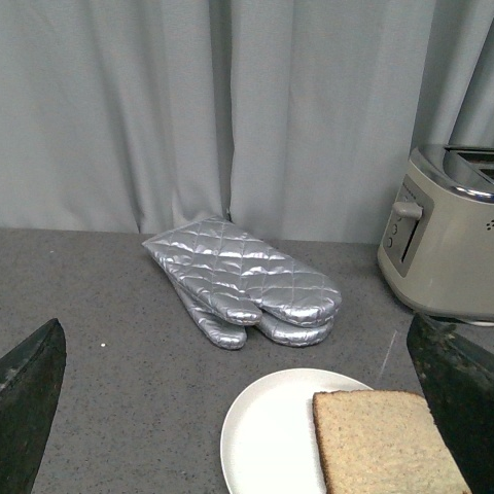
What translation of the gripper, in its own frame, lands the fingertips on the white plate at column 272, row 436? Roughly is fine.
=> right by 7 cm, then down by 28 cm, then forward by 17 cm
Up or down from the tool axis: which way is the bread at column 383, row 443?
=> down
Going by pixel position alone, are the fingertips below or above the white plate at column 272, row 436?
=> above
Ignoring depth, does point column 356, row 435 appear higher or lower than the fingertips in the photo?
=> lower
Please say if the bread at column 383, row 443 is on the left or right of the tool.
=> right
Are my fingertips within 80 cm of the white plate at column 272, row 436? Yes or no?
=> yes
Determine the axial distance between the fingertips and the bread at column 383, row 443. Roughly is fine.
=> ~16 cm
